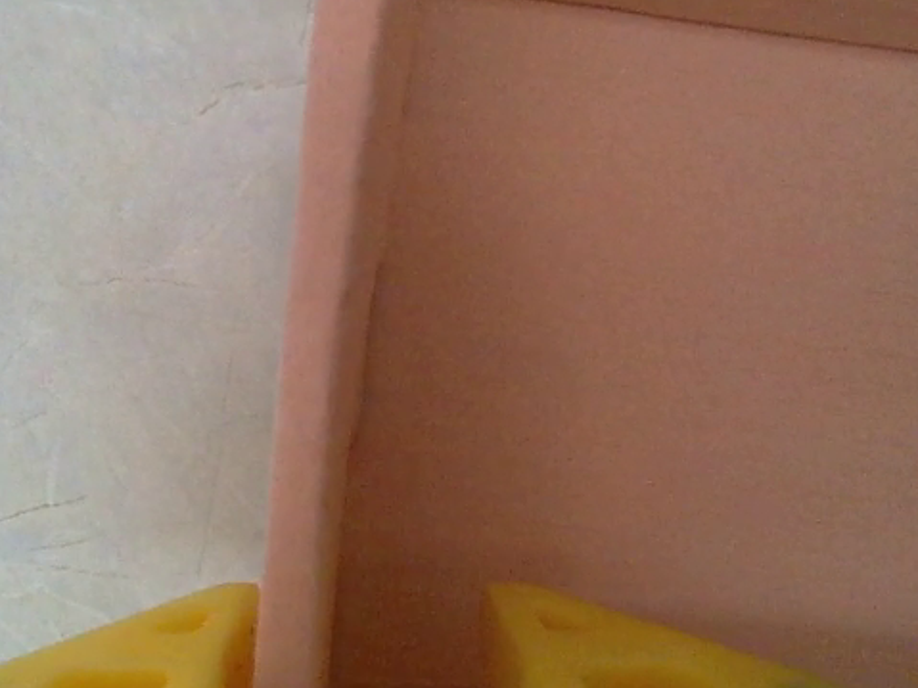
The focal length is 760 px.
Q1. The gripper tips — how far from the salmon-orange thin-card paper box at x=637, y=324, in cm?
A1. About 5cm.

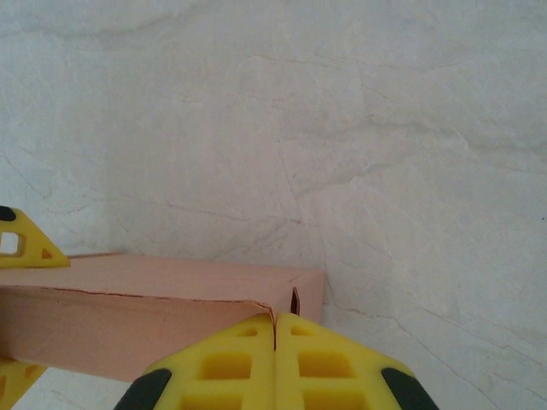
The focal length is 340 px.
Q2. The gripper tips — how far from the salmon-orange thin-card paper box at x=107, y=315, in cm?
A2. About 7cm.

